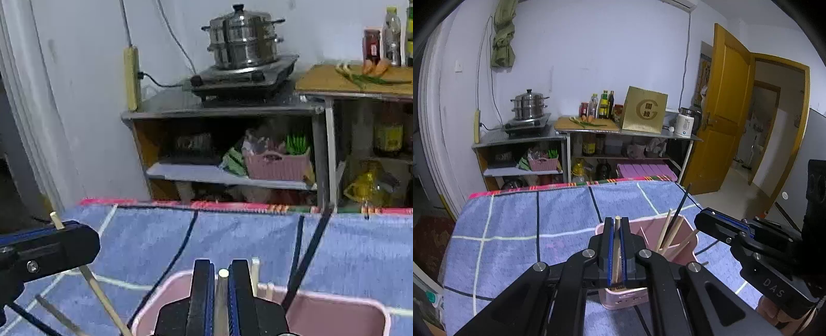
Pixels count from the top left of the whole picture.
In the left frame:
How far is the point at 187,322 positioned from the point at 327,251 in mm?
380

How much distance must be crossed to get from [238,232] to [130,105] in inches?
38.76

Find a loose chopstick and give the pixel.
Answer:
[66,319]

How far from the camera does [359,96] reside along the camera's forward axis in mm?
954

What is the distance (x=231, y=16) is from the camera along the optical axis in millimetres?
1207

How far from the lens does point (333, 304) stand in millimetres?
202

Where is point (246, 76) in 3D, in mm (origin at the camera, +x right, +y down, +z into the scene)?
(129, -293, 1159)

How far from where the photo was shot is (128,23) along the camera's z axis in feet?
4.353

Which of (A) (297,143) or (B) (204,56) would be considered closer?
(A) (297,143)

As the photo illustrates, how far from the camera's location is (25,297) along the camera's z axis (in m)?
0.456

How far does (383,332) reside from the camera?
0.553ft

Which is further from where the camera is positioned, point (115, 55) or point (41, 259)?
point (115, 55)

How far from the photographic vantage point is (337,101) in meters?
1.072

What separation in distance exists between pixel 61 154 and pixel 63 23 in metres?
0.443

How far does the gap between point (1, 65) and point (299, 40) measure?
3.782ft

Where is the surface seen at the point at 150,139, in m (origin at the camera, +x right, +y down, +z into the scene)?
(-0.222, -0.116, 1.469)

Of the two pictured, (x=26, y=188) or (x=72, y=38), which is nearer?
(x=72, y=38)

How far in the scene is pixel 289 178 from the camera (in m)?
1.196
